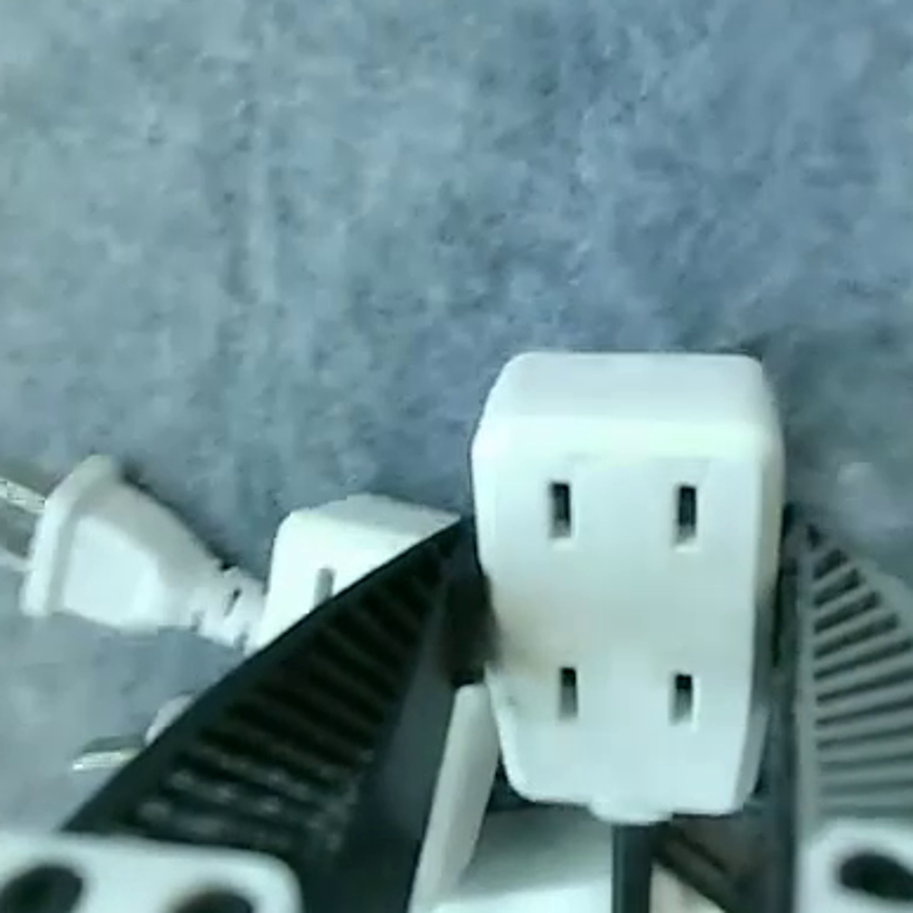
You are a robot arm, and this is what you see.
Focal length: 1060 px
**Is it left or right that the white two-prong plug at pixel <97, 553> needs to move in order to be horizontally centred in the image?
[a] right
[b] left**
a

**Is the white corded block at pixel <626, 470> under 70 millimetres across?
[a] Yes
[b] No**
a

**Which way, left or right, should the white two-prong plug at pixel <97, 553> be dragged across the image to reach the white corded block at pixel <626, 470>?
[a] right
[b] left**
a

